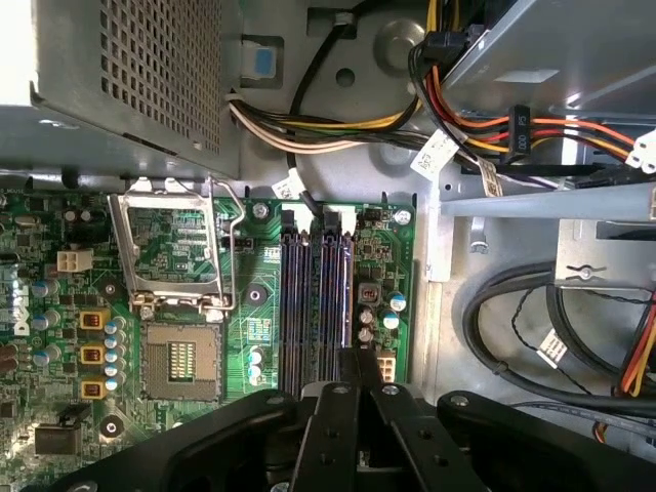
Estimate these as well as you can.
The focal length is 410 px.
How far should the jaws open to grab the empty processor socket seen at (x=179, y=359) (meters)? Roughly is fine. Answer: I'd estimate 0.04 m.
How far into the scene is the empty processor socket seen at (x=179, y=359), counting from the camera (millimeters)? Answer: Close to 211 mm.
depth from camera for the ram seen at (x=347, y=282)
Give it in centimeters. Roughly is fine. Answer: Approximately 20 cm.
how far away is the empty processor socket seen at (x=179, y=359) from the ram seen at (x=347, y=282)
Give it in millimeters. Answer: Roughly 98 mm.
